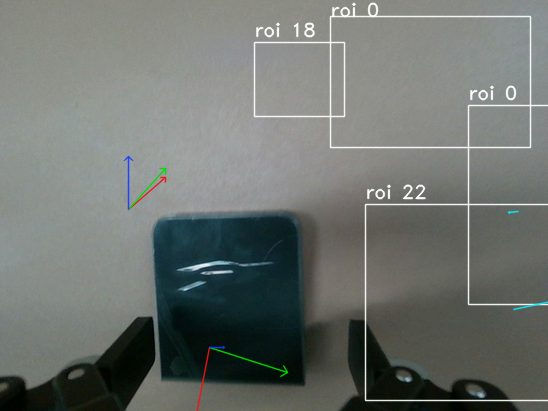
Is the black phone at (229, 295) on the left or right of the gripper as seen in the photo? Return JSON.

{"result": "left"}

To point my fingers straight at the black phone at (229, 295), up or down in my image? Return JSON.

{"result": "up"}

